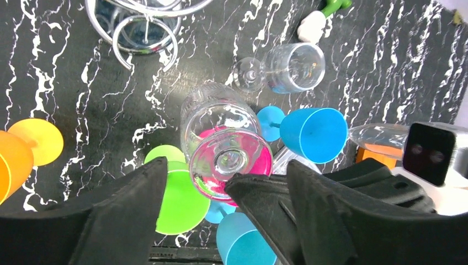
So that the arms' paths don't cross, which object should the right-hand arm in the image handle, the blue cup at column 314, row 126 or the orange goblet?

the blue cup

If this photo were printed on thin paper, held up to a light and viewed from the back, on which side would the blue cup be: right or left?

left

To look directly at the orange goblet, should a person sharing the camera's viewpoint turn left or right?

left

